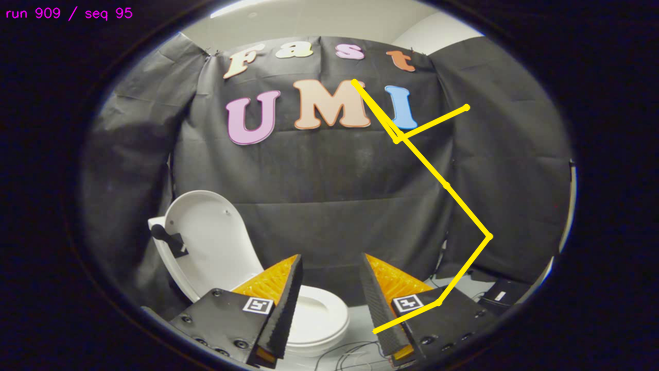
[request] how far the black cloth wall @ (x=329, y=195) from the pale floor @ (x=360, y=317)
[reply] Around 0.781 metres.
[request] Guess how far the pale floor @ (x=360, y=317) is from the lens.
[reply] Around 0.651 metres.
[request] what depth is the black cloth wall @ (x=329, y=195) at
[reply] Around 0.768 metres.
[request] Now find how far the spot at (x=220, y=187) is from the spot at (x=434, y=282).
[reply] Around 1.362 metres.
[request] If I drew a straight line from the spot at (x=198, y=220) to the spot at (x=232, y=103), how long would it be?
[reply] Around 0.705 metres.
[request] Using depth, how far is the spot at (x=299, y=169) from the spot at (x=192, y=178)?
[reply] Around 0.627 metres.
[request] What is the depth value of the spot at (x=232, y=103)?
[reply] Around 0.658 metres.
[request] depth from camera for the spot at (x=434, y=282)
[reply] Around 0.745 metres.
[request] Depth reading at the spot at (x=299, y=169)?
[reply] Around 0.747 metres.
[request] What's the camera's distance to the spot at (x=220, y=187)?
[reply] Around 0.728 metres.
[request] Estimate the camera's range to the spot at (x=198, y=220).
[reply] Around 0.403 metres.
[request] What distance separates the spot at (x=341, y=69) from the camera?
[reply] Around 0.635 metres.
